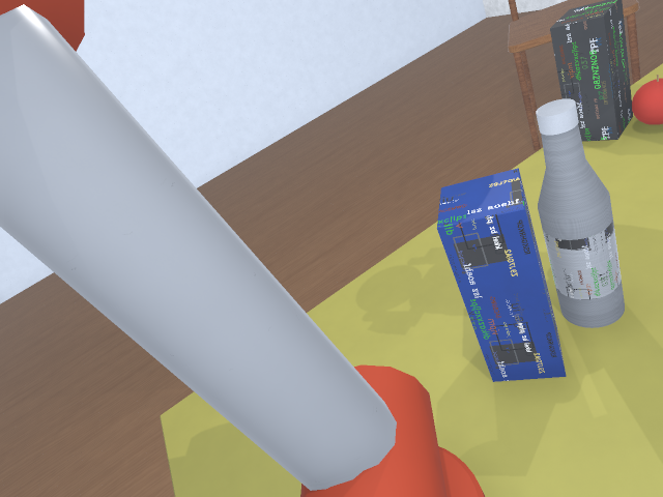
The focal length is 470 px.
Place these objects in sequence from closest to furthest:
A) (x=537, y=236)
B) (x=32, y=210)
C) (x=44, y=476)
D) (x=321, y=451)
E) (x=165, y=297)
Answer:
(x=32, y=210), (x=165, y=297), (x=321, y=451), (x=537, y=236), (x=44, y=476)

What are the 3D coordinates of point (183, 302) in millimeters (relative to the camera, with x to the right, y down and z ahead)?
(-69, 25, 218)

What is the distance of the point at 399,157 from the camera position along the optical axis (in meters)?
2.572

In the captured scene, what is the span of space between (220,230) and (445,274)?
0.461 meters

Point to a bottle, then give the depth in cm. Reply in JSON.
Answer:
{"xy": [577, 223], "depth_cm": 41.3}

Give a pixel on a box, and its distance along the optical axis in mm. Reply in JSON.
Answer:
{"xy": [595, 67], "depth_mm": 687}

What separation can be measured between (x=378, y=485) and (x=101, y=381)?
2.027 m

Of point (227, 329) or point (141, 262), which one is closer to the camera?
point (141, 262)

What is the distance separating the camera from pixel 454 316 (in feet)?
1.879

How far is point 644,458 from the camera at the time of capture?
14.39 inches

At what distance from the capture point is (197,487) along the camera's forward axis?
525mm

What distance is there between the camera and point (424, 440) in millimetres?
318

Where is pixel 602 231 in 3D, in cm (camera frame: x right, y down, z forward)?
(24.2, -1.5, 41.8)

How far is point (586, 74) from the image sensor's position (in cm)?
70.0

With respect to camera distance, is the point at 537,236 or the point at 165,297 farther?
the point at 537,236

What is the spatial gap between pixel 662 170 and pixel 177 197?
66.6 cm

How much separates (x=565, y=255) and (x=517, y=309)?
0.257 feet

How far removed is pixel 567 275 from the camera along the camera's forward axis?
45.5 centimetres

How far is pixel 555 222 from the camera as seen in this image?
423mm
